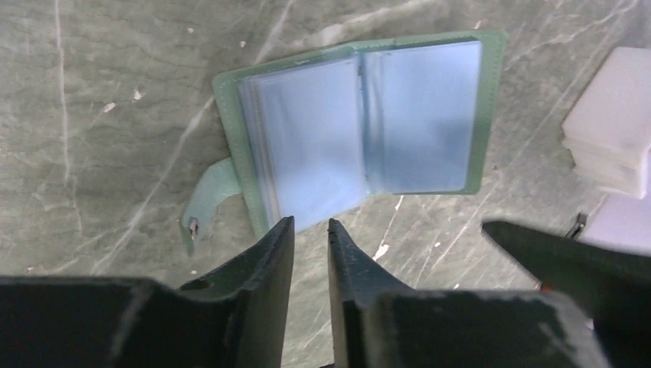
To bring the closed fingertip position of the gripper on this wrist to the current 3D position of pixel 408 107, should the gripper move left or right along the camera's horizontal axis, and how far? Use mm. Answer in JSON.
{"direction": "right", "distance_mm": 55}

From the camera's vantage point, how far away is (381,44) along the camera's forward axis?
0.617 feet

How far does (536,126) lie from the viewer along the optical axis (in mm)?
340

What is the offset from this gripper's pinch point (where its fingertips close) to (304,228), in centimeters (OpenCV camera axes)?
(-0.6, 0.8, 5.6)

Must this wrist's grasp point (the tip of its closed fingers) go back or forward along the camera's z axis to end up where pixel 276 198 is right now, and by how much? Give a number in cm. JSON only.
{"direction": "forward", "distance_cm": 3.7}

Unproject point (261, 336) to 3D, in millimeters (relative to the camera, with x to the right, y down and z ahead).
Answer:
(-13, 32, 70)

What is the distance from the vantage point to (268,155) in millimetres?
172

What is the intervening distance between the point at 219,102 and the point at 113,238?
0.082 m

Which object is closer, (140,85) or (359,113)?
(140,85)

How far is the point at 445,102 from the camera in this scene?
0.187 meters

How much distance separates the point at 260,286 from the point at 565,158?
476 mm

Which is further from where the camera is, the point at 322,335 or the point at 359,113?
the point at 322,335

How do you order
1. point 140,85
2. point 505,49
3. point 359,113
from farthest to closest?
point 505,49 > point 359,113 > point 140,85

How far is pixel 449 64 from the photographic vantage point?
176mm

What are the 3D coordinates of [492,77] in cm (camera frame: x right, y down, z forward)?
(9.3, -6.0, 18.1)

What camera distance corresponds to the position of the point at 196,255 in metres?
0.185

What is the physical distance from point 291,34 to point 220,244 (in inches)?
4.72

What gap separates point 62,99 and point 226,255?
0.112 meters

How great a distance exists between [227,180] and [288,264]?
7.4 cm

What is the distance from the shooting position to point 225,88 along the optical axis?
0.153 metres

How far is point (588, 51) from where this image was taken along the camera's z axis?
13.10 inches

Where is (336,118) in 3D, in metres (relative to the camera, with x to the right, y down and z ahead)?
(0.007, -0.037, 0.181)

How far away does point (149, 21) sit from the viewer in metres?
0.128

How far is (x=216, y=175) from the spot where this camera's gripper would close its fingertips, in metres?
0.058

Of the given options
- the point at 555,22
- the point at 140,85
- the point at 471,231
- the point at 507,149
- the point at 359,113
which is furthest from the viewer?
the point at 471,231

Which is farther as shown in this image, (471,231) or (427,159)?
(471,231)

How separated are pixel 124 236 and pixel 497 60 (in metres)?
0.212
